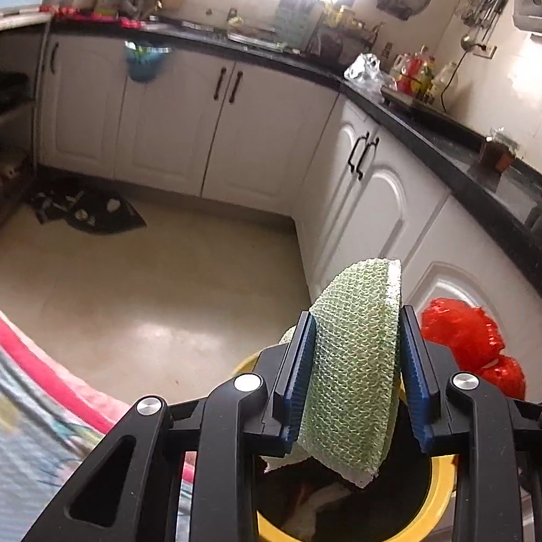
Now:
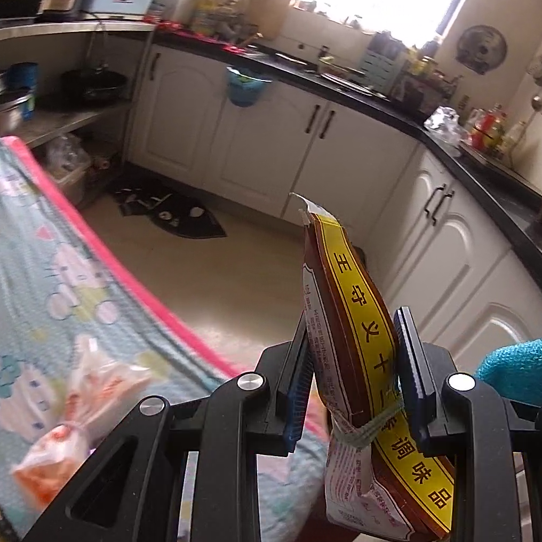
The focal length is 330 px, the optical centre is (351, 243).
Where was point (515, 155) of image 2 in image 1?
[446, 98]
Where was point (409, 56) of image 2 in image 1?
[324, 8]
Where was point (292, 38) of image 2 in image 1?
[198, 5]
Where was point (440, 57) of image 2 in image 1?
[358, 6]
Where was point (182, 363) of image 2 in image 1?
[30, 406]
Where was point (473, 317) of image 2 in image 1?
[415, 280]
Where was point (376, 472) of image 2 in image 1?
moved
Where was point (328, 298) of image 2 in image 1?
moved
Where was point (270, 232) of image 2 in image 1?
[192, 214]
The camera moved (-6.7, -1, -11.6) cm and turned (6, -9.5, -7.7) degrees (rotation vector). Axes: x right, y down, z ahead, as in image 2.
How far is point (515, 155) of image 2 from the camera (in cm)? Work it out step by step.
Same point in image 1: (446, 98)
Lens distortion: too large to triangulate
Depth ≈ 148.3 cm
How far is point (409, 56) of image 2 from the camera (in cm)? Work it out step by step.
Same point in image 1: (324, 8)
Lens distortion: too large to triangulate
Depth ≈ 158.1 cm
